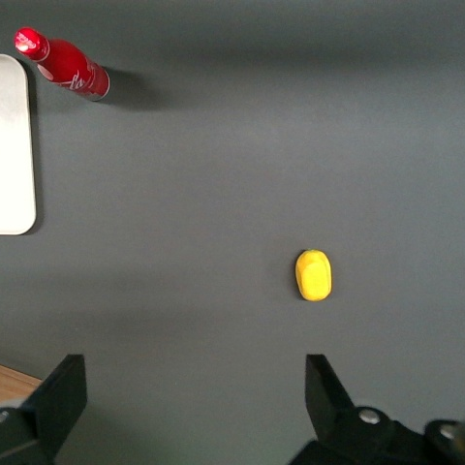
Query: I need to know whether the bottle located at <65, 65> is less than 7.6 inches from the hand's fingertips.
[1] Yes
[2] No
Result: 2
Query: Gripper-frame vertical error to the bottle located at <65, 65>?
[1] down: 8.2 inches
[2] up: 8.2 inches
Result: 2
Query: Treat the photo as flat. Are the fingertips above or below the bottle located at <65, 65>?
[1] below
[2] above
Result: 1
